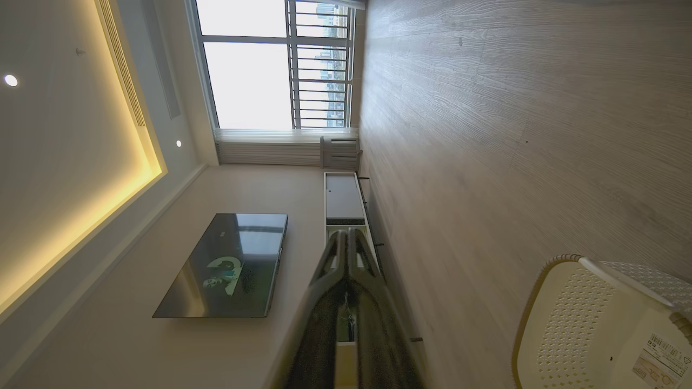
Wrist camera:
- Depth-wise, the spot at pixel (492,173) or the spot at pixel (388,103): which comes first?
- the spot at pixel (492,173)
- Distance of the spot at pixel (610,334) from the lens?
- 0.397 m
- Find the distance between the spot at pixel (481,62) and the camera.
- 0.830 m
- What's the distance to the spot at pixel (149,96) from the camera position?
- 2.664 m
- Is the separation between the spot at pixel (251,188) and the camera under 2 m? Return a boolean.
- false
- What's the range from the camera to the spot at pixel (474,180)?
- 0.890 m
